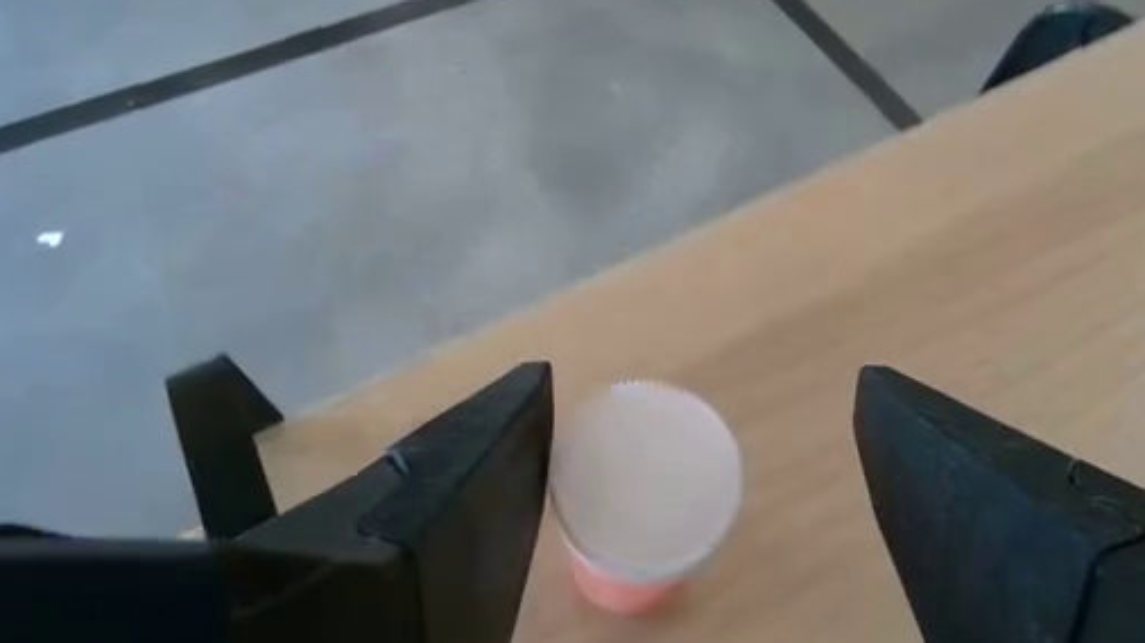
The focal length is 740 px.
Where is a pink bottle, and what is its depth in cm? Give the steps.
Pixel: (643, 494)
Opposite edges: (551, 496), (741, 496)
Apparent size = 741 − 551 = 190 px
Physical size ≈ 2.5 cm
Distance from the camera = focal length × physical size ÷ apparent size = 740 × 2.5 ÷ 190 = 9.7 cm
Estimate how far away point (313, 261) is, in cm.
130.1
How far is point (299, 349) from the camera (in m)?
1.212
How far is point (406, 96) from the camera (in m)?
1.512
